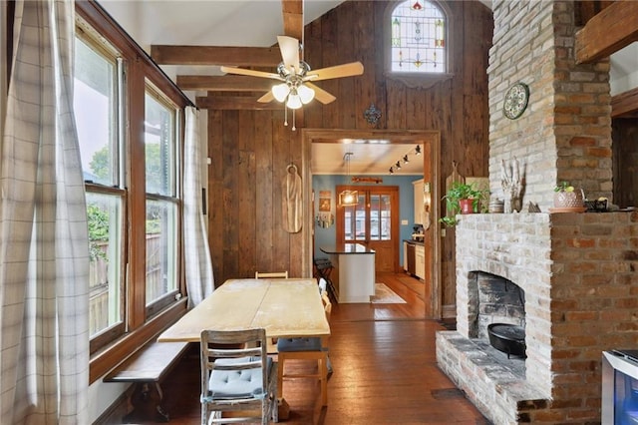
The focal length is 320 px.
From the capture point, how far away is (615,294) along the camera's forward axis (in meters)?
2.12

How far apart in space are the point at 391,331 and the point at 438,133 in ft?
9.07

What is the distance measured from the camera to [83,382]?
1.63 metres

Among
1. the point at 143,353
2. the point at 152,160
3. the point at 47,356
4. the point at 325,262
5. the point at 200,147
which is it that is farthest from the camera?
the point at 325,262

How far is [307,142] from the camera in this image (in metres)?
4.46

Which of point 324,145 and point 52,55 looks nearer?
point 52,55

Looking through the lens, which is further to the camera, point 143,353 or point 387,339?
point 387,339

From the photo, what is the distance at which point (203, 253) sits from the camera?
386 centimetres

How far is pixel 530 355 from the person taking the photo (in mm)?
2270

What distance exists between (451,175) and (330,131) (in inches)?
71.4

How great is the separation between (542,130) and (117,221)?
335cm

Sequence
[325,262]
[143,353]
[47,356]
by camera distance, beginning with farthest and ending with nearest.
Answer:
[325,262], [143,353], [47,356]

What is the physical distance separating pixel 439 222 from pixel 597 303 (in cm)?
247

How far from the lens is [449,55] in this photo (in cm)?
455

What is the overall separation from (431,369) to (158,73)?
3825mm

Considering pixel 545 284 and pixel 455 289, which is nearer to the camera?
pixel 545 284

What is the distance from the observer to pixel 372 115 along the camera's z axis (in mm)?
4453

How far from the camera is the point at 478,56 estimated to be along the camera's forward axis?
459 centimetres

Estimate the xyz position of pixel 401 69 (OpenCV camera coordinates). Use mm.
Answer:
(1160, -2018, 4543)

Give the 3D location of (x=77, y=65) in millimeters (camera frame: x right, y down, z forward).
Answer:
(-1595, -970, 2125)

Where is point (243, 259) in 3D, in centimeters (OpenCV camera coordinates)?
(-105, 66, 450)

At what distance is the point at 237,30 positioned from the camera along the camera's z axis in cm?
386

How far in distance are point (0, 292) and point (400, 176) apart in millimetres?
7849
